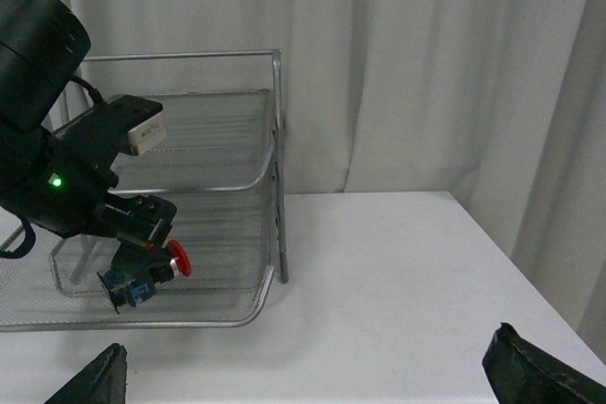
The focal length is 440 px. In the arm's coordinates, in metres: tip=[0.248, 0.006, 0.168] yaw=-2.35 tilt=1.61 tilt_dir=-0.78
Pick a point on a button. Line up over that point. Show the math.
Button: pixel (147, 272)
Going straight down, the gripper lands: below the picture
Gap right in the picture ≈ -0.099 m
Gap up in the picture ≈ 0.235 m
Picture right, in the arm's axes = (cos(yaw), sin(yaw)) = (cos(-2.35), sin(-2.35)) = (-0.703, -0.711)
Picture up, in the arm's axes = (-sin(yaw), cos(yaw)) = (0.711, -0.703)
Move = gap right * picture right + gap up * picture up = -0.099 * (-0.703, -0.711) + 0.235 * (0.711, -0.703) = (0.237, -0.095) m
Goal = tip + move = (0.248, 0.006) + (0.237, -0.095) = (0.485, -0.089) m
Length of the move = sqrt(0.237^2 + (-0.095)^2) = 0.255 m
Lined up before the move (within 0.02 m)? 0.255 >= 0.02, so no
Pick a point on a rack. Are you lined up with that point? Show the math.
Rack: pixel (277, 142)
Going straight down, the gripper lands: below the picture
Gap right in the picture ≈ 0.017 m
Gap up in the picture ≈ 0.404 m
Picture right, in the arm's axes = (cos(yaw), sin(yaw)) = (cos(-2.35), sin(-2.35)) = (-0.703, -0.711)
Picture up, in the arm's axes = (-sin(yaw), cos(yaw)) = (0.711, -0.703)
Move = gap right * picture right + gap up * picture up = 0.017 * (-0.703, -0.711) + 0.404 * (0.711, -0.703) = (0.275, -0.296) m
Goal = tip + move = (0.248, 0.006) + (0.275, -0.296) = (0.523, -0.290) m
Length of the move = sqrt(0.275^2 + (-0.296)^2) = 0.404 m
Lined up (within 0.02 m)? 0.404 >= 0.02, so no
